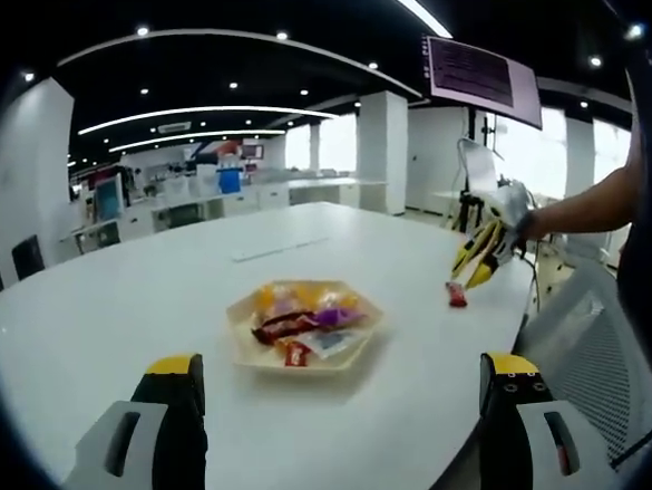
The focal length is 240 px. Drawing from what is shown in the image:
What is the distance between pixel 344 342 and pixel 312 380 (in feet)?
0.21

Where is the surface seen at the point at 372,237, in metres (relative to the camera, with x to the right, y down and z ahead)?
(0.151, -0.026, 0.751)

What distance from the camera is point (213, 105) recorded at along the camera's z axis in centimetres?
421.5

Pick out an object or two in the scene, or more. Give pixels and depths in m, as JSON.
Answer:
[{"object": "tray", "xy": [304, 325], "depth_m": 0.299}, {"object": "packet", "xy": [456, 294], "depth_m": 0.377}]

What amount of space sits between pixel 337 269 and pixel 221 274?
26.5cm

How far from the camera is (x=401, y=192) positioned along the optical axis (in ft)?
15.11

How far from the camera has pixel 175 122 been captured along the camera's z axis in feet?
15.11

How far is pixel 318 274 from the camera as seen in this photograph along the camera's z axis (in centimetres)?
49.9

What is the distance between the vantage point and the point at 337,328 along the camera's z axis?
29.6 cm

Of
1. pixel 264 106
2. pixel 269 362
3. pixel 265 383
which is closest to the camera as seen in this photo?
pixel 265 383

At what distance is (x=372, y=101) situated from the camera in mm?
4087

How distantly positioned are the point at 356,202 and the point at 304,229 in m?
2.69

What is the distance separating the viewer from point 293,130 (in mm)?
5588

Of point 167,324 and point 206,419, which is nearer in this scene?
point 206,419

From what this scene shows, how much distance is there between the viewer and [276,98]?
4666mm

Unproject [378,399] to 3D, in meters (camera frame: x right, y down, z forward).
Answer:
(0.053, 0.160, 0.203)

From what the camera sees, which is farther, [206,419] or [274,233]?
[274,233]

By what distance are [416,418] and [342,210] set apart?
1.08 m
